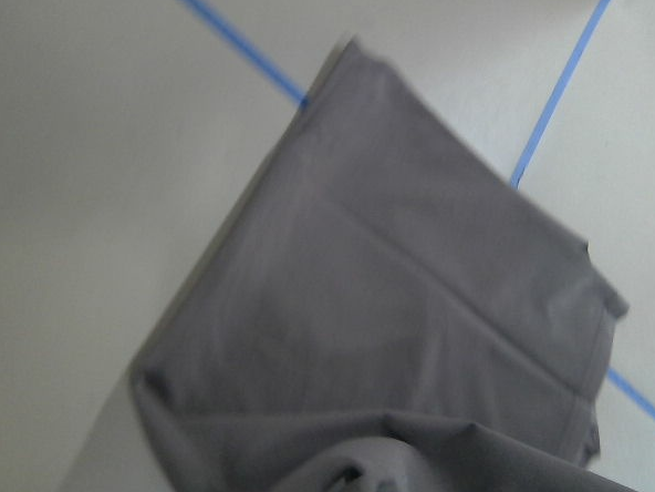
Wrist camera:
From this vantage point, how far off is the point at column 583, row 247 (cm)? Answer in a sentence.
The point at column 583, row 247 sits 46.2 cm from the camera.
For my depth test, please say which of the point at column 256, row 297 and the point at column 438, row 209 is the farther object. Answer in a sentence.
Between the point at column 256, row 297 and the point at column 438, row 209, the greater distance from the camera belongs to the point at column 438, row 209.
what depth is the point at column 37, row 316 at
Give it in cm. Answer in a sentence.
Looking through the camera, the point at column 37, row 316 is about 28.3 cm away.
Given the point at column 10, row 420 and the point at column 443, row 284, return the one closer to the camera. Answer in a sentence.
Of the point at column 10, row 420 and the point at column 443, row 284, the shallower in depth is the point at column 10, row 420.
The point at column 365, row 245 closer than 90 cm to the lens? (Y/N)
Y
